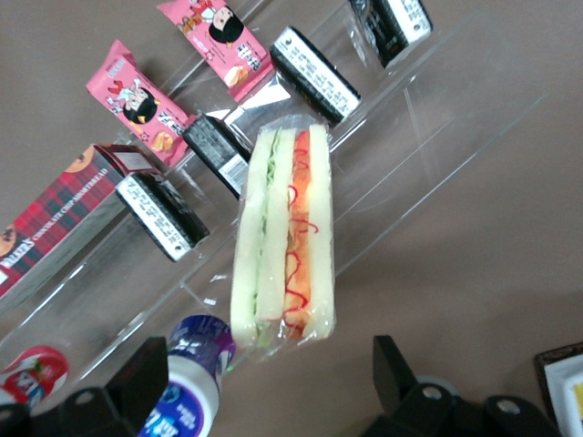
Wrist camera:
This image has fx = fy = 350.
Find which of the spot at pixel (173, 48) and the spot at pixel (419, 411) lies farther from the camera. The spot at pixel (173, 48).
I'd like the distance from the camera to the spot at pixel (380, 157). Approximately 40 cm.
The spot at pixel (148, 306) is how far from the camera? Approximately 43 cm.
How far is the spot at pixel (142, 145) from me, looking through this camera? Approximately 40 cm.
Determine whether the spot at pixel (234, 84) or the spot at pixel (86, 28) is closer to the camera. The spot at pixel (234, 84).
